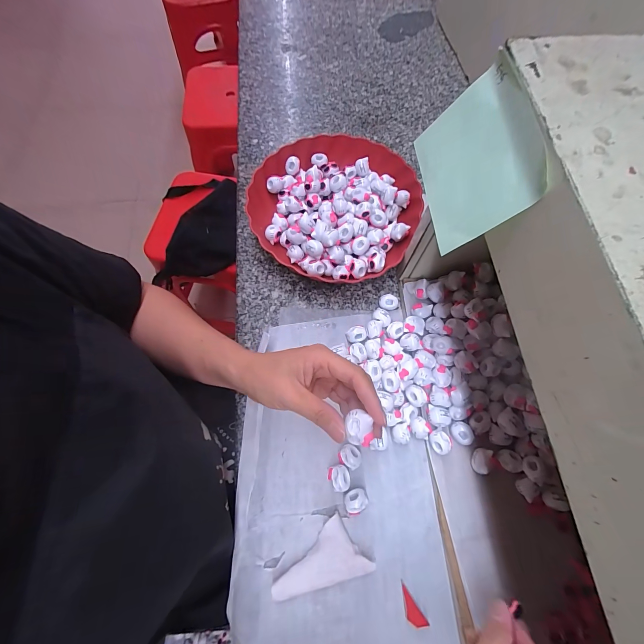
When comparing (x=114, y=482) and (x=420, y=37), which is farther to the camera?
(x=420, y=37)

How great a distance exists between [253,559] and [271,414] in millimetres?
141

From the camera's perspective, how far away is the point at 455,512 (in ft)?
1.06

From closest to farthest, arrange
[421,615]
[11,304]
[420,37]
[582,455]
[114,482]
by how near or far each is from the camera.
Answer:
[582,455], [11,304], [114,482], [421,615], [420,37]

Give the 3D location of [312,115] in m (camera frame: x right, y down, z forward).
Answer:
(-0.016, -0.394, 0.565)

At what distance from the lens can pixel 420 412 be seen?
1.150 feet

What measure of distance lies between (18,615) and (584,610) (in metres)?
0.44

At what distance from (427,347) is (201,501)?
280mm

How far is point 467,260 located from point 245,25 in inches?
30.86

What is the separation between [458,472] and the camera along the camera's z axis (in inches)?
13.17

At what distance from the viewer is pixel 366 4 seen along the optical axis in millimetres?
788

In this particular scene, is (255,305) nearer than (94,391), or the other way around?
(94,391)

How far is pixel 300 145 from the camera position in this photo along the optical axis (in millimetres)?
465

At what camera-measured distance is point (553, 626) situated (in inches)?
11.30

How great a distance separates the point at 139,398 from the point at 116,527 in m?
0.08

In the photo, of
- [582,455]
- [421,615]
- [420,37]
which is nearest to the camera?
[582,455]

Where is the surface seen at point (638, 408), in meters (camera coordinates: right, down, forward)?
(0.122, 0.033, 0.113)

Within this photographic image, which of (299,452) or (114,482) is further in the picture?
(299,452)

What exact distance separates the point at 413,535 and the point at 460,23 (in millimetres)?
1034

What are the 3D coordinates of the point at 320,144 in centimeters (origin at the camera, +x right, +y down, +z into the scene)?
(-0.2, -28.1, 47.0)

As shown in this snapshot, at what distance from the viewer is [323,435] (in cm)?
35.4

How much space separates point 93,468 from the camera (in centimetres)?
19.7

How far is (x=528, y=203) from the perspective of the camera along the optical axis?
0.16 metres
